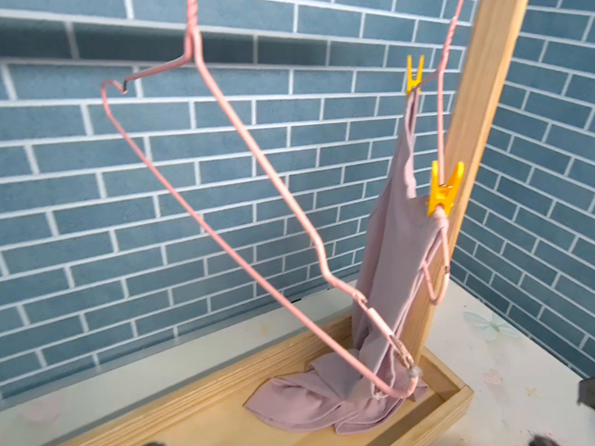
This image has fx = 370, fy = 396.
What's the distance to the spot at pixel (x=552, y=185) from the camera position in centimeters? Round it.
66 cm.
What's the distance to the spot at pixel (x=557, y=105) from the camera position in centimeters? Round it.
63 cm.
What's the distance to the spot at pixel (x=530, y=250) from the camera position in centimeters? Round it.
73 cm.
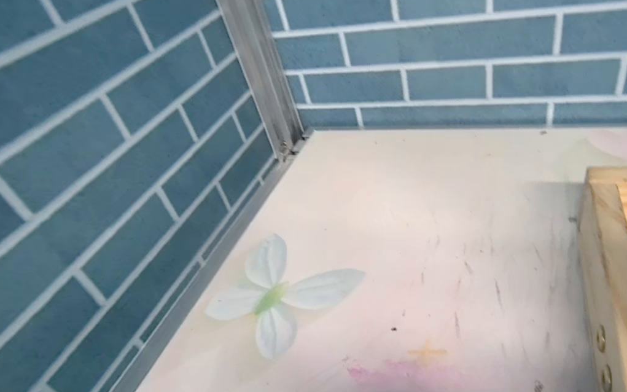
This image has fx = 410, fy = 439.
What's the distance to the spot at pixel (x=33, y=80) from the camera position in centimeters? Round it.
31 cm.
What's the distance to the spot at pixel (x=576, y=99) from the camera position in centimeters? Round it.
37 cm.
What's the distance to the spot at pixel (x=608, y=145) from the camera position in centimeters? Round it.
31 cm.
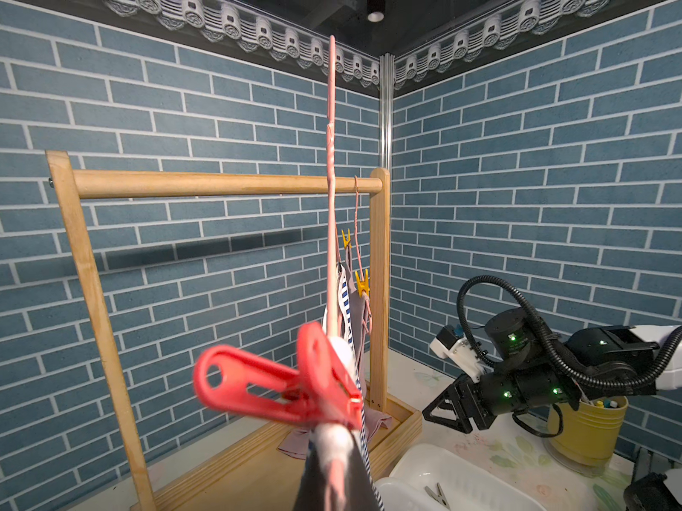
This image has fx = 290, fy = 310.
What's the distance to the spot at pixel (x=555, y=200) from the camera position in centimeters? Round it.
70 cm.
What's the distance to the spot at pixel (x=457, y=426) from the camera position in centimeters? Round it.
43 cm.
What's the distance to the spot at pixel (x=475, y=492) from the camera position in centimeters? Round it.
51 cm.
